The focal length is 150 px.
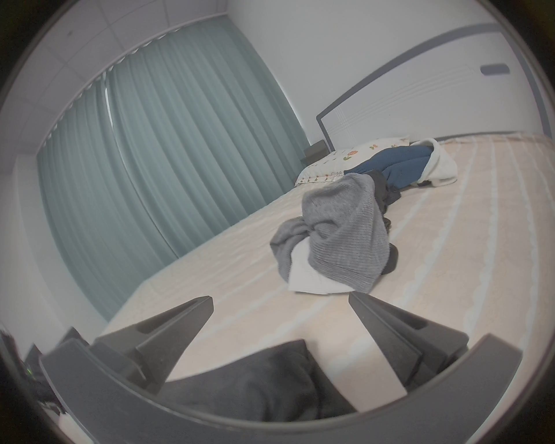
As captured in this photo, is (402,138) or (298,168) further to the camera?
(298,168)

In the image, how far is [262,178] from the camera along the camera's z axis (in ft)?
4.501

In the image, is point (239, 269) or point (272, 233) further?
point (272, 233)

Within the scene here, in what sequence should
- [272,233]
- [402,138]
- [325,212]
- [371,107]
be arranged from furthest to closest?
1. [371,107]
2. [402,138]
3. [272,233]
4. [325,212]

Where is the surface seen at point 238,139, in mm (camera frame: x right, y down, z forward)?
(-355, -761, 1242)

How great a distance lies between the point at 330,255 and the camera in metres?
0.164

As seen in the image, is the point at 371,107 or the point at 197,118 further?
the point at 197,118

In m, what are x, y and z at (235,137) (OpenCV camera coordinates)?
(-0.376, -0.776, 1.234)

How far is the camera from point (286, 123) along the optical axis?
1380 millimetres

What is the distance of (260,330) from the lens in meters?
0.180

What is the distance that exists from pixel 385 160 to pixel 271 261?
362mm

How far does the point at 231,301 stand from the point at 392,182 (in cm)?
44.5

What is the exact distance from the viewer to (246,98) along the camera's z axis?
46.85 inches

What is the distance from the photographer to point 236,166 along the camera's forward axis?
4.201 feet

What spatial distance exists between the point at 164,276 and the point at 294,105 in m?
1.806

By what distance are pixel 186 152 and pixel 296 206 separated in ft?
3.790

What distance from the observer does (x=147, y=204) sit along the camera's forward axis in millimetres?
1096

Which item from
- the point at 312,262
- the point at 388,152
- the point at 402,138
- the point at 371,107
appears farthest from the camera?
the point at 371,107

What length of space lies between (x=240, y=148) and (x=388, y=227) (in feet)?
4.425

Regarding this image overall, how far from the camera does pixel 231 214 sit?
134.0cm

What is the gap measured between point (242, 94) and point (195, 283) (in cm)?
163.0

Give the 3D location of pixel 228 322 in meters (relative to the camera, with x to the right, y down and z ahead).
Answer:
(-0.082, 0.170, 0.220)

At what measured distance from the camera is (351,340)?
11.7 centimetres
